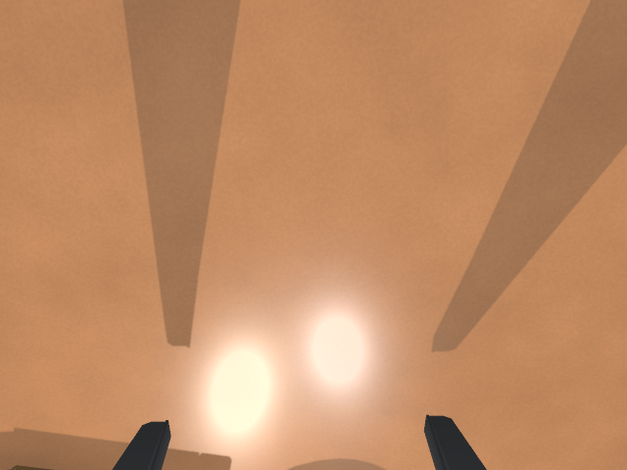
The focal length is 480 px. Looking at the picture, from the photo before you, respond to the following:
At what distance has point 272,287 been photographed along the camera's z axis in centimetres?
13.0

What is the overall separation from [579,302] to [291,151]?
3.56 inches

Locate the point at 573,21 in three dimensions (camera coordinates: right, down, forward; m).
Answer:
(0.055, -0.046, 0.102)

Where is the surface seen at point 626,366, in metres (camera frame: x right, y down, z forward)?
(0.094, 0.040, 0.143)

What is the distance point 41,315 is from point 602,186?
0.501 feet

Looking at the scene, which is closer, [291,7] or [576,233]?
[291,7]

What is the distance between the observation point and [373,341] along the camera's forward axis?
138 millimetres

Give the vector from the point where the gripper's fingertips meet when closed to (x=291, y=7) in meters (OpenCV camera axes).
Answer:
(-0.001, -0.100, -0.031)

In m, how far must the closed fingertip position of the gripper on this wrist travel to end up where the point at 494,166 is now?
0.09

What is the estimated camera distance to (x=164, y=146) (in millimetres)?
113

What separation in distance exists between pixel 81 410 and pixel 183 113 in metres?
0.10

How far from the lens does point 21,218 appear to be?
121 mm

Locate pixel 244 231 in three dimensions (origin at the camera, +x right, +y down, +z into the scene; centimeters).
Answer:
(-1.8, -0.1, 12.3)

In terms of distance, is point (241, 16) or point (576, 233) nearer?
point (241, 16)

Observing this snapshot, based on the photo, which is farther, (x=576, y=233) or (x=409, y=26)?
(x=576, y=233)

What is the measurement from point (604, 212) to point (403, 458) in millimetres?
100

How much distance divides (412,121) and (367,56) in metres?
0.02

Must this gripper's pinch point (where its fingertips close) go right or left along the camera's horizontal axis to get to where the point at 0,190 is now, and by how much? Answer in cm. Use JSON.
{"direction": "left", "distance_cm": 7.3}

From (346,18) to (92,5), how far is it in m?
0.05

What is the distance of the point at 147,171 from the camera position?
0.379 ft

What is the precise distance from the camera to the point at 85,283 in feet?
0.42

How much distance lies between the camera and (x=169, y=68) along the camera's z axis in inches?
4.14

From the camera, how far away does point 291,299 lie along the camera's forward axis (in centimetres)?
13.2

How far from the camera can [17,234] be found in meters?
0.12
